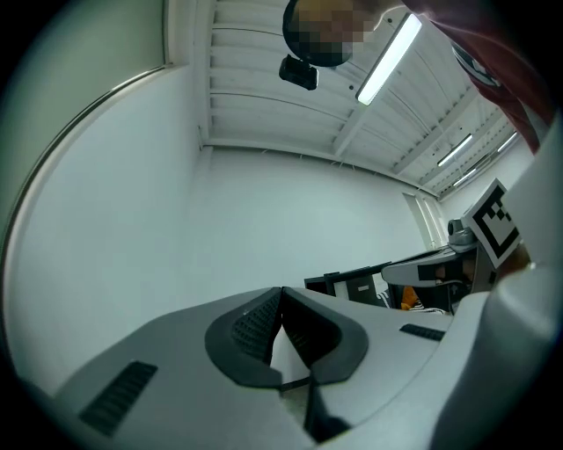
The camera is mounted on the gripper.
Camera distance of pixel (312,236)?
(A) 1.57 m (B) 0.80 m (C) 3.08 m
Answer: A
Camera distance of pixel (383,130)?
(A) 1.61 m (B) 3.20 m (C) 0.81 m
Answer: A
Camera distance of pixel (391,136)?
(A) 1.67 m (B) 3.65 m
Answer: A
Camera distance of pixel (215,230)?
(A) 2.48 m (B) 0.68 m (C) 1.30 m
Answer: C
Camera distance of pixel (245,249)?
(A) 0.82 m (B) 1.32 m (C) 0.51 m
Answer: B
